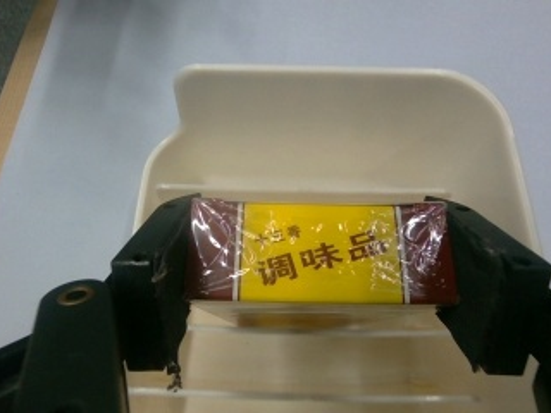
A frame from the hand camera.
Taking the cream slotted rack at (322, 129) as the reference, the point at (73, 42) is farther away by 9.3 centimeters.
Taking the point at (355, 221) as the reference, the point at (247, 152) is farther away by 10.3 centimeters.
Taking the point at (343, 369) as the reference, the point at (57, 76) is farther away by 5.9 centimeters.
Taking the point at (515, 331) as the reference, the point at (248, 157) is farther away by 11.5 centimeters.
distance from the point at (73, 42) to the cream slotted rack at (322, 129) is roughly 20.4 centimeters
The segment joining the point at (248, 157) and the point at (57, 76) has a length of 16.0 centimeters.
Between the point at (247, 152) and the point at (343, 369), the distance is 11.9 centimeters.
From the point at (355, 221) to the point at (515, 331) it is 3.6 centimeters.
